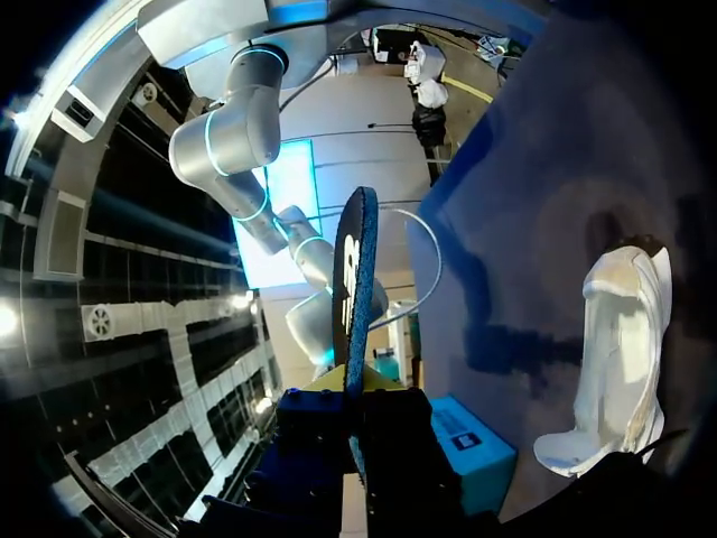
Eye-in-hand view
- nearer the camera, the spot at (250, 132) or the spot at (393, 244): the spot at (250, 132)
- the spot at (387, 229) depth: 216 cm
- sensor-to-spot at (466, 148) distance: 42 cm
- extra depth of the spot at (331, 105) over the spot at (429, 267): 126 cm
